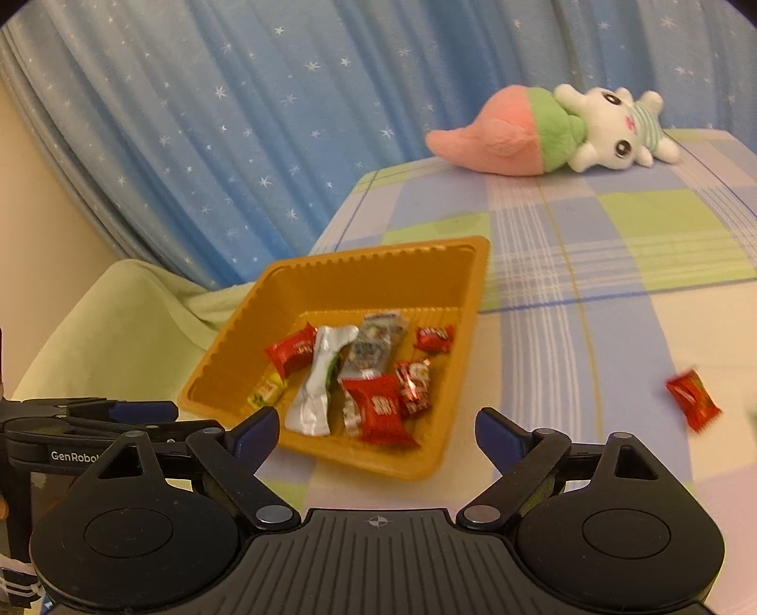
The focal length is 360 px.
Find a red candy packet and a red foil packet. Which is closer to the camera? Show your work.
Red candy packet: pixel (290, 355), depth ≈ 34.9 cm
Red foil packet: pixel (414, 376), depth ≈ 28.5 cm
Depths: 28.5 < 34.9
Answer: red foil packet
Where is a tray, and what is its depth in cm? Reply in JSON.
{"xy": [429, 280], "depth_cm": 33.8}
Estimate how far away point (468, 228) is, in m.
0.425
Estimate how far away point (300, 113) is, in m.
0.673
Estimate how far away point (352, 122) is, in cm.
66.8
